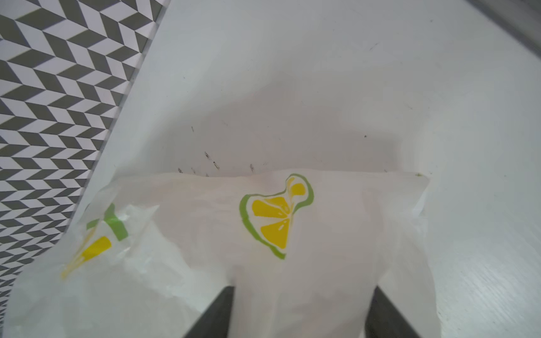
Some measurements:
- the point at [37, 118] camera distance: 322 millimetres.
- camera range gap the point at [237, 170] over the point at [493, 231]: 109 millimetres.
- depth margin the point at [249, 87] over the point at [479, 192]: 95 millimetres.
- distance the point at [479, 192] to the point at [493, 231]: 29 millimetres.
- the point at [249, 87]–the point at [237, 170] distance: 90 millimetres.
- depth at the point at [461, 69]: 151 millimetres.
